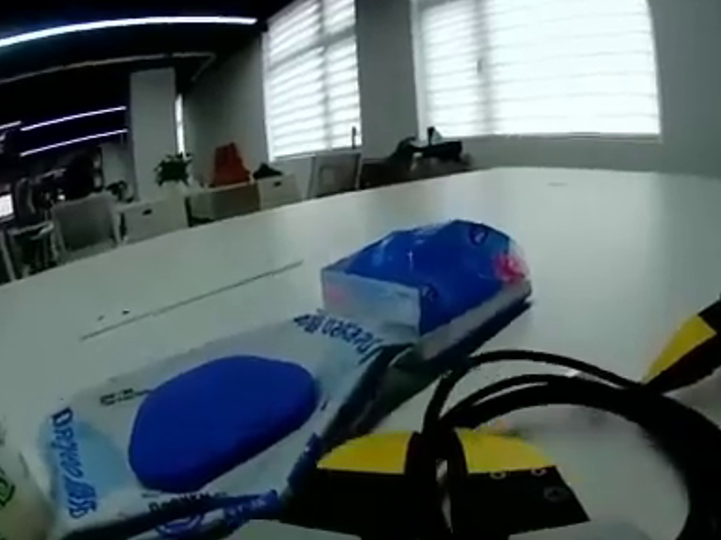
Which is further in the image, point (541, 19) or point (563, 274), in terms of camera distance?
point (541, 19)

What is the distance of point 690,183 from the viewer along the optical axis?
91.7 cm

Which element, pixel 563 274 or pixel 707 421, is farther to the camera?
pixel 563 274

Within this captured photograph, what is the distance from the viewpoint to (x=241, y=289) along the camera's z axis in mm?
442

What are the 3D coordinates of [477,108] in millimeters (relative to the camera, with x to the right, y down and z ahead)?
(753, -1079, 2385)

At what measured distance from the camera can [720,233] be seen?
389 mm

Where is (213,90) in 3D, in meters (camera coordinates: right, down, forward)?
(-2.196, -2.444, 4.897)

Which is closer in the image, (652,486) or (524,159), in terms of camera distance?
(652,486)

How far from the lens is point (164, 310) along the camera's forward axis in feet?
1.31

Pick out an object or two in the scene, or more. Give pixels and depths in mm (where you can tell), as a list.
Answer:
- white table (638,239): 432 mm
- coiled black cable (602,418)

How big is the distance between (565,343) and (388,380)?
0.407ft

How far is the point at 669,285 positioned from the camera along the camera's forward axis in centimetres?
27.9

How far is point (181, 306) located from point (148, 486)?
291 mm

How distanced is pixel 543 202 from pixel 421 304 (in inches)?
26.68

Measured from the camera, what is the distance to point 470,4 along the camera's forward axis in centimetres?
217.3

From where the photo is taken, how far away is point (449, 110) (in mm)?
2561

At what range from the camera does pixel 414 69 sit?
262.8 cm

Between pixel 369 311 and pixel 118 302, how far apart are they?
0.37m
